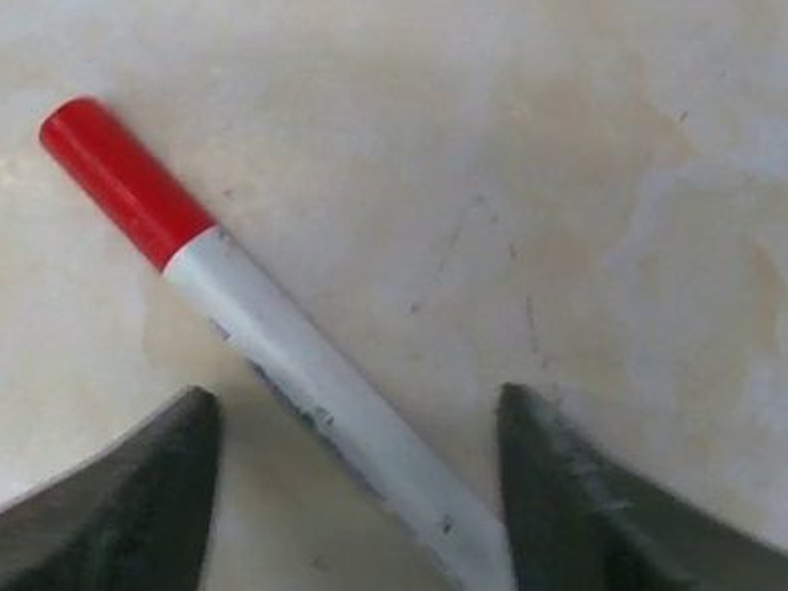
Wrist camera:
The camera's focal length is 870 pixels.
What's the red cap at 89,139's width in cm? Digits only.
1.2
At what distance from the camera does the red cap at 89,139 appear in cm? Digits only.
14.3
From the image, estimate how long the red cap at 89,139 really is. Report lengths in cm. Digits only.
3.1
